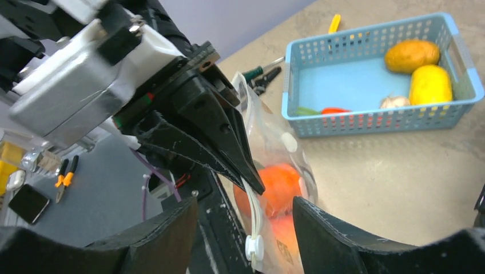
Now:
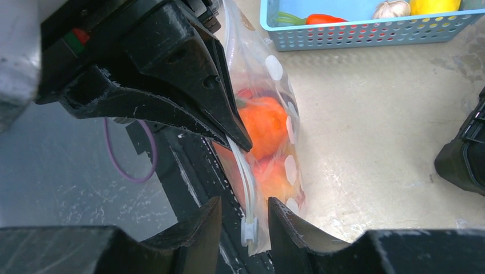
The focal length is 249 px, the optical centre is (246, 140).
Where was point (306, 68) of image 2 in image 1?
[325, 152]
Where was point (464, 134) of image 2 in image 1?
[480, 205]
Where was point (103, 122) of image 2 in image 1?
[143, 196]
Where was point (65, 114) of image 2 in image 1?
[112, 189]
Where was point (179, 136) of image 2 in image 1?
[208, 211]
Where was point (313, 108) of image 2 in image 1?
[332, 187]
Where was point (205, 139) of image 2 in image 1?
[230, 214]
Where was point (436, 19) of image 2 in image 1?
[432, 108]
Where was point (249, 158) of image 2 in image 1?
[265, 210]
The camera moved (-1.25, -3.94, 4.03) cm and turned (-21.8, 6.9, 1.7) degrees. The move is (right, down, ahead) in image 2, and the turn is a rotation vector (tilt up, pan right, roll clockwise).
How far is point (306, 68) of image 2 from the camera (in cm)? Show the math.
In image 1: (325, 152)
Lens distortion: small
Without the rotation = (325, 152) rotated by (21.8, -6.9, -1.7) degrees = (295, 53)
Shift in y = 53 − 68 = -15 px
Pixels from centre = 53 − 140 = -87 px
Depth = (focal length × move down − pixels from centre × move ahead) / shift = (249 × (-3.94) − (-87) × 4.03) / (-15) = (-981.06 − (-350.61)) / (-15) = -630.45 / (-15) = 42.0 cm
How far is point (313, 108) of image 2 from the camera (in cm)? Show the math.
In image 1: (332, 187)
Lens distortion: small
Without the rotation = (332, 187) rotated by (21.8, -6.9, -1.7) degrees = (299, 89)
Shift in y = 89 − 108 = -19 px
Pixels from centre = 89 − 140 = -51 px
Depth = (focal length × move down − pixels from centre × move ahead) / shift = (249 × (-3.94) − (-51) × 4.03) / (-19) = (-981.06 − (-205.53)) / (-19) = -775.53 / (-19) = 40.8 cm
